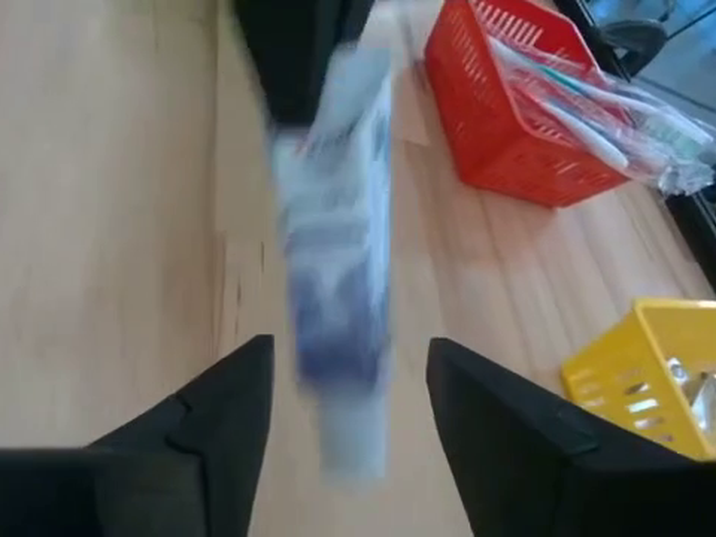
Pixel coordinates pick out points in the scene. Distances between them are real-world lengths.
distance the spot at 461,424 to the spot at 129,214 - 15.2 centimetres.
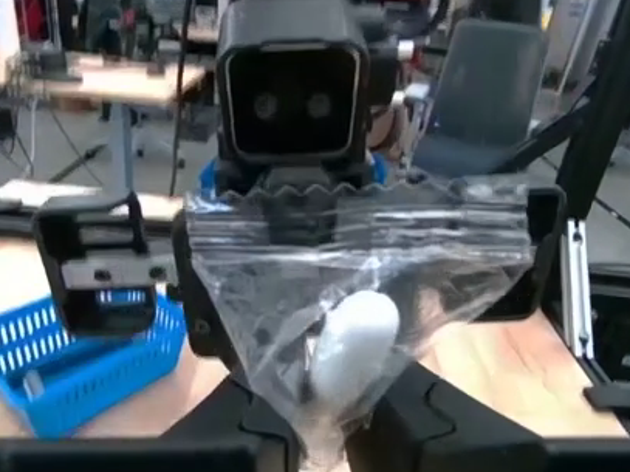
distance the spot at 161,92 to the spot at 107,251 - 199.2 centimetres.
